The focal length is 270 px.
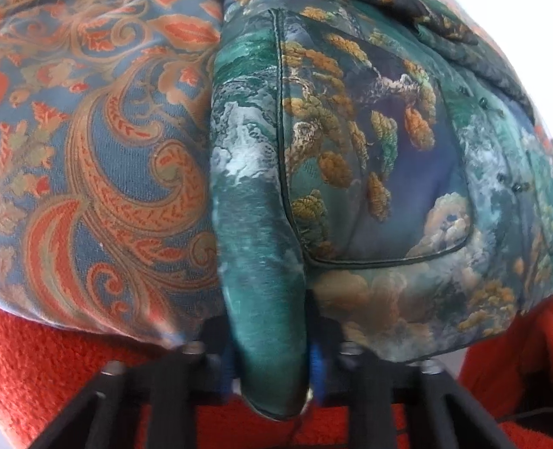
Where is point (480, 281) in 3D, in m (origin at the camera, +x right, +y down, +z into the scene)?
(0.150, 0.040, 0.151)

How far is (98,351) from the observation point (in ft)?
0.362

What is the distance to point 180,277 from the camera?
11.4cm

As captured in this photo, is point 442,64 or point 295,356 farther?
point 442,64

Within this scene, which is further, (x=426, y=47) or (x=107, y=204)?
(x=426, y=47)

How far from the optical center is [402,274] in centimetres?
14.0

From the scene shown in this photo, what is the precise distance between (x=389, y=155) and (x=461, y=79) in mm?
187

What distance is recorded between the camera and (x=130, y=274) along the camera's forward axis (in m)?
0.107

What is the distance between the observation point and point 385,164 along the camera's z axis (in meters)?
0.145

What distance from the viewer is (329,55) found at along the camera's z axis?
0.138m

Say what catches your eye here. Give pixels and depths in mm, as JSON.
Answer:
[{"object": "paisley bedspread", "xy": [55, 138], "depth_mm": 93}]

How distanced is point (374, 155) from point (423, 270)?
7.4 cm

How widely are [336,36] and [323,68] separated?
4.3 centimetres

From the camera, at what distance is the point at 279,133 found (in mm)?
110

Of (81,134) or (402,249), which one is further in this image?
(402,249)

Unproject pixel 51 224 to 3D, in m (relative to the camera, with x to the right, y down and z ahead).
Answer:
(-0.104, -0.001, 0.092)

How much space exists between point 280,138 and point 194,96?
61 mm

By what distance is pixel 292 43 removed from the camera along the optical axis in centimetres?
12.5
